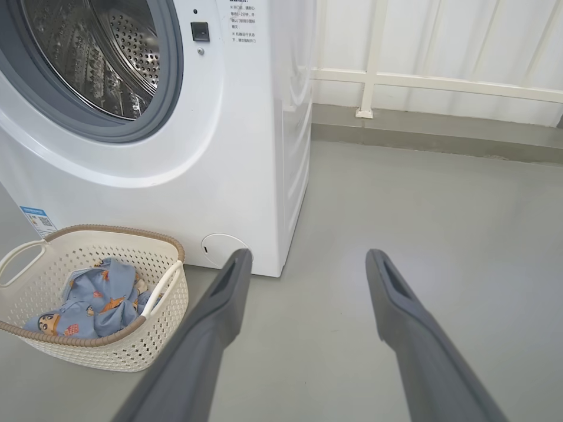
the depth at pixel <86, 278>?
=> Approximately 21.3 in.
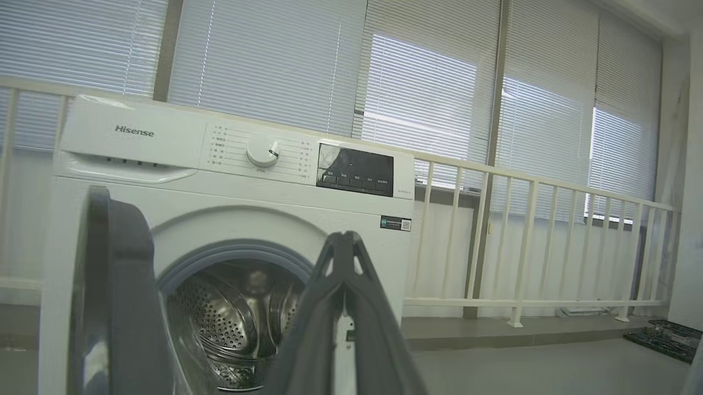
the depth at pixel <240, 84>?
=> Approximately 44.5 in.
